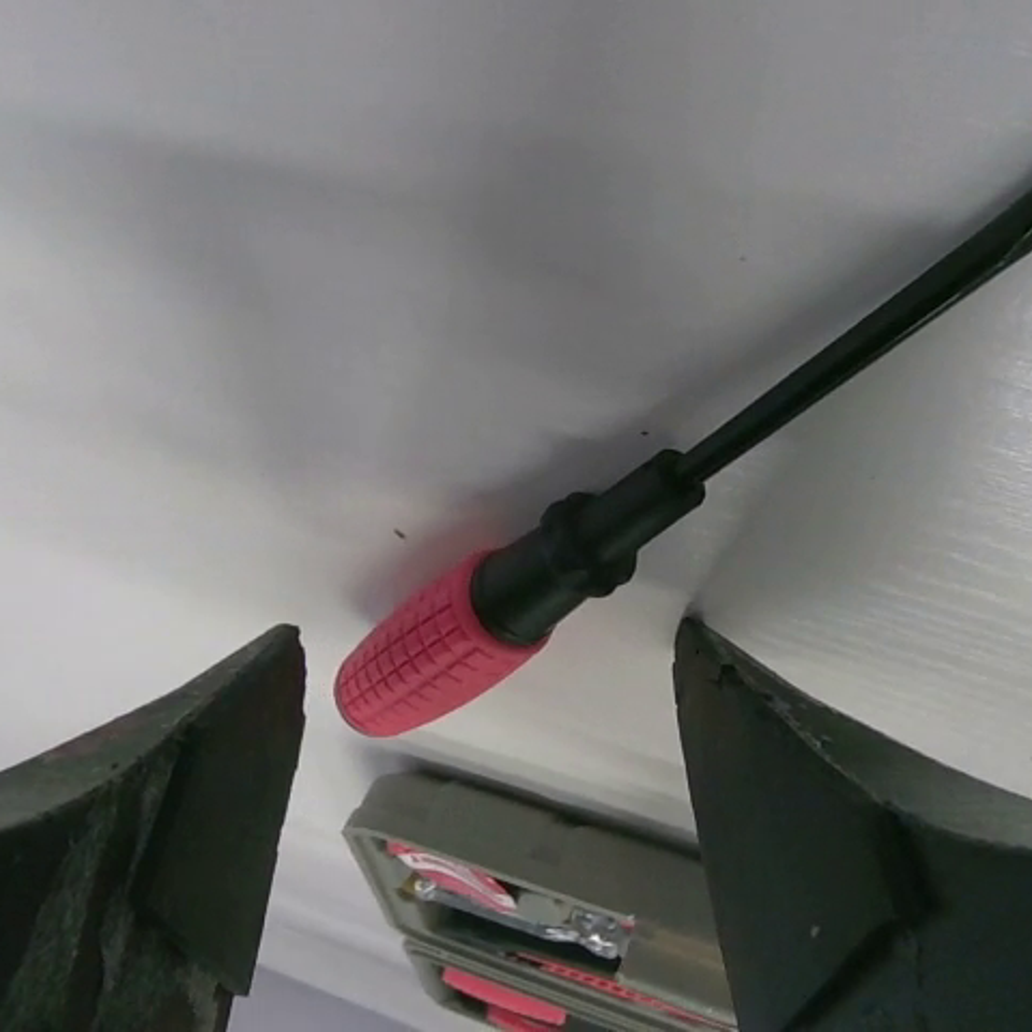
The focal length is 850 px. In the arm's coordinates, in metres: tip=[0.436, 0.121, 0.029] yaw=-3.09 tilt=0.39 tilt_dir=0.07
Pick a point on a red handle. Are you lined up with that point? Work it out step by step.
Red handle: pixel (439, 641)
Spot straight below the gripper: (492, 637)
Offset right in the picture ≈ -0.007 m
Offset up in the picture ≈ 0.004 m
Picture right, in the arm's axes = (cos(yaw), sin(yaw)) = (cos(-3.09), sin(-3.09)) = (-0.999, -0.052)
Picture up, in the arm's axes = (-sin(yaw), cos(yaw)) = (0.052, -0.999)
Move = offset right · picture right + offset up · picture up = -0.007 · (-0.999, -0.052) + 0.004 · (0.052, -0.999) = (0.007, -0.004) m
New position = tip + move = (0.436, 0.121) + (0.007, -0.004) = (0.443, 0.117) m
Distance to move = √(0.007² + (-0.004)²) = 0.008 m
Lined up (within 0.02 m)? 0.008 < 0.02, so yes
